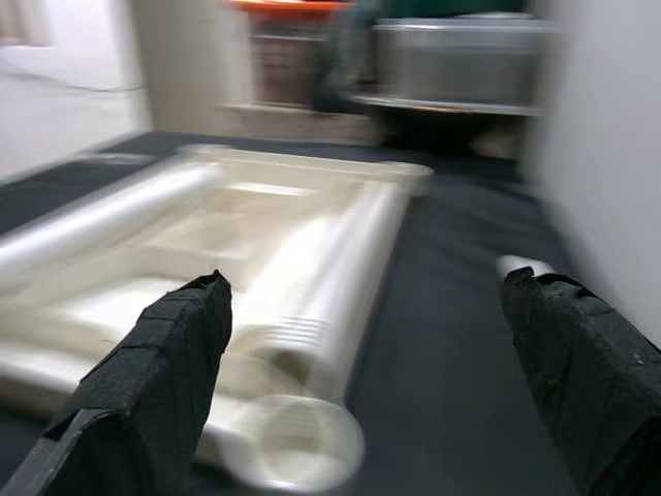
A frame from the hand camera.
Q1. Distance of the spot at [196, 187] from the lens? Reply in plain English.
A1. By my estimate, the spot at [196, 187] is 20.9 inches from the camera.

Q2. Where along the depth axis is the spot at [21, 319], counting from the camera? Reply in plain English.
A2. The spot at [21, 319] sits 12.4 inches from the camera.

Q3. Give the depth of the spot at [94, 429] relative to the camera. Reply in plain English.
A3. The z-distance from the camera to the spot at [94, 429] is 2.2 inches.

